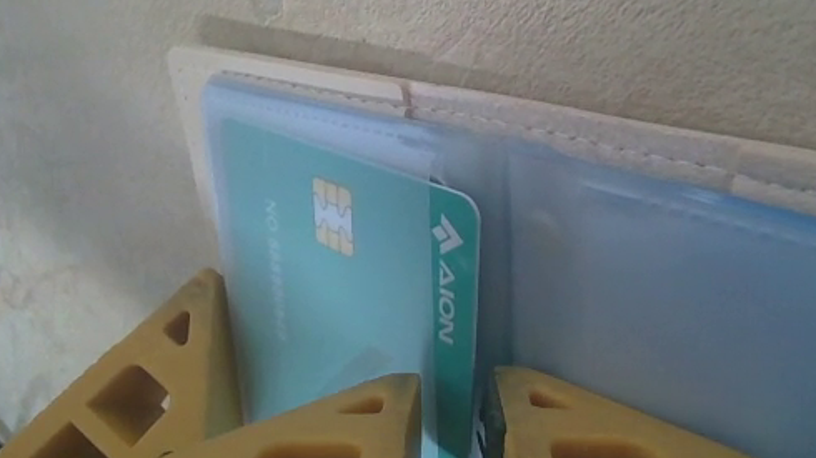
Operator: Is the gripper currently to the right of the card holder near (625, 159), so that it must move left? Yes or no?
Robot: No.
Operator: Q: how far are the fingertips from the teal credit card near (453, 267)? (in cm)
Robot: 2.1
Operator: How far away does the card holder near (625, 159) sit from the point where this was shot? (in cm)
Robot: 7.5
